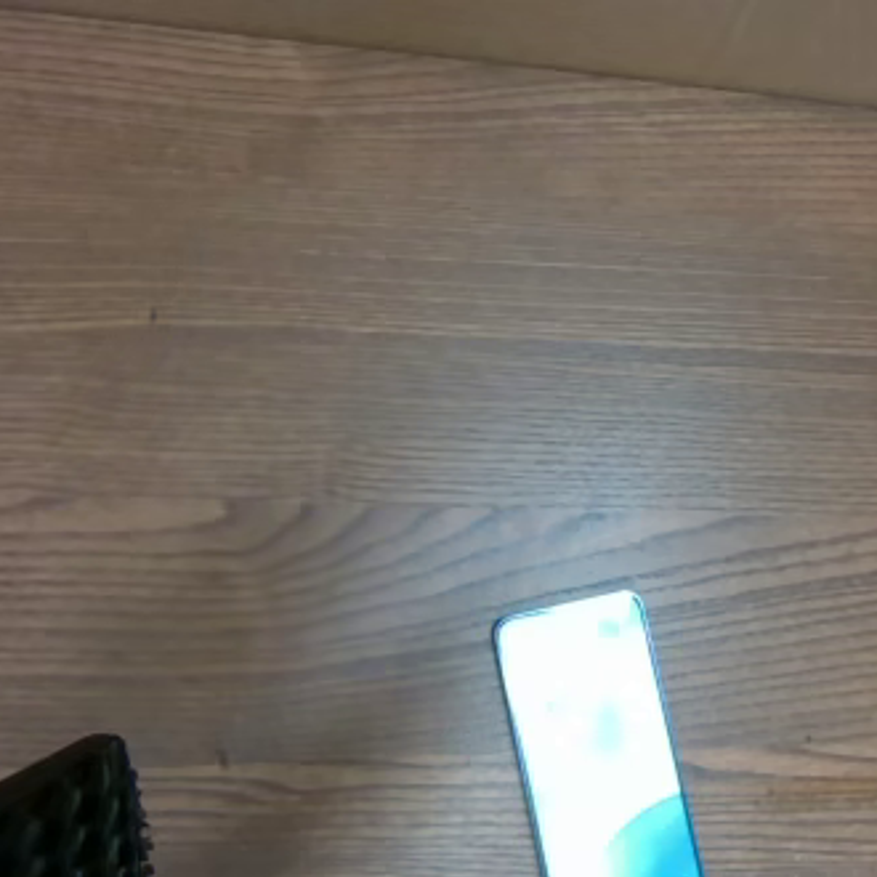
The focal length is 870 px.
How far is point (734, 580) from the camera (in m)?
0.457
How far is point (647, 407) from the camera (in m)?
0.466
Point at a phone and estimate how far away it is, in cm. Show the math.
Location: (575, 652)
Endpoints: (527, 786), (673, 754)
Apparent span = √((673 - 527)² + (786 - 754)²) = 149 px
True span ≈ 7.3 cm
Depth = focal length × true span / apparent span = 870 × 7.3 / 149 = 42.6 cm
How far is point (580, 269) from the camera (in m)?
0.475
